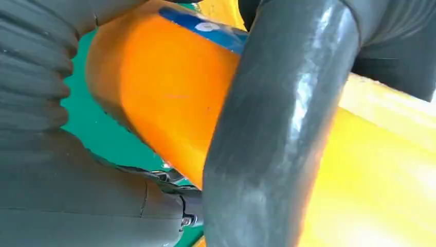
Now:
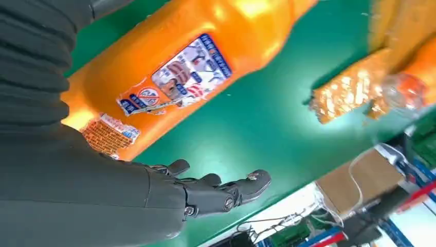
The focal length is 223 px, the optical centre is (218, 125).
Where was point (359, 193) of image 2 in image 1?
out of view
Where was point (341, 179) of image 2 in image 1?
out of view
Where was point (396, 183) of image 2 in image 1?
out of view
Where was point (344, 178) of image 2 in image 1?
out of view
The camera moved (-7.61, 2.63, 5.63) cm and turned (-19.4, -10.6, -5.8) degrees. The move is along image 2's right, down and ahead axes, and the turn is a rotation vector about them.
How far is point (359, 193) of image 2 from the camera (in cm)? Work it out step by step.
Same point in image 1: out of view, so can't triangulate
Depth by eye: about 67.4 cm
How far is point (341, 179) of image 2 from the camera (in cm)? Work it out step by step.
Same point in image 1: out of view, so can't triangulate
Depth by eye: about 70.5 cm
